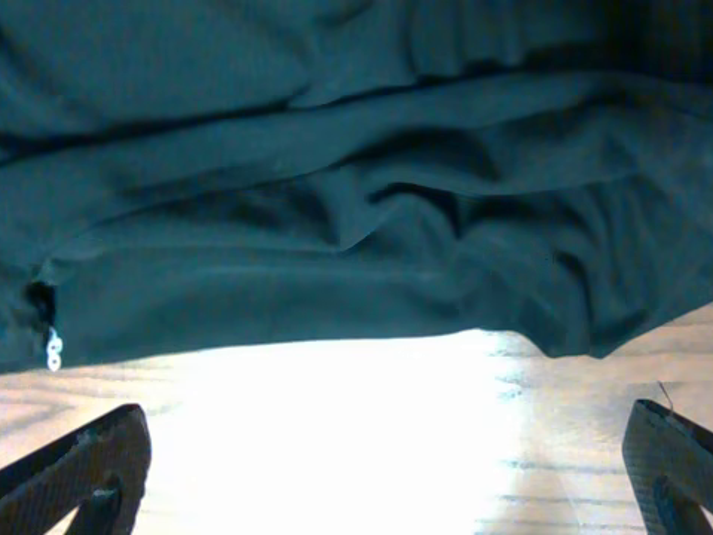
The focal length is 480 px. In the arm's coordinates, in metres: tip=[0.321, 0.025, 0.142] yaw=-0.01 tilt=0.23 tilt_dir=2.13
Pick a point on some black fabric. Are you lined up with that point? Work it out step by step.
Black fabric: at (230, 171)
Where the gripper would land: (420, 272)
Offset right in the picture ≈ -0.092 m
Offset up in the picture ≈ 0.044 m
Picture right, in the arm's axes = (cos(yaw), sin(yaw)) = (cos(-0.01), sin(-0.01)) = (1.000, -0.010)
Picture up, in the arm's axes = (-sin(yaw), cos(yaw)) = (0.010, 1.000)
Move = offset right × picture right + offset up × picture up = -0.092 × (1.000, -0.010) + 0.044 × (0.010, 1.000) = (-0.092, 0.045) m
Target = tip + move = (0.321, 0.025) + (-0.092, 0.045) = (0.229, 0.070) m
Distance to move = √((-0.092)² + 0.045²) = 0.102 m
Lined up (within 0.02 m)? 0.102 ≥ 0.02, so no
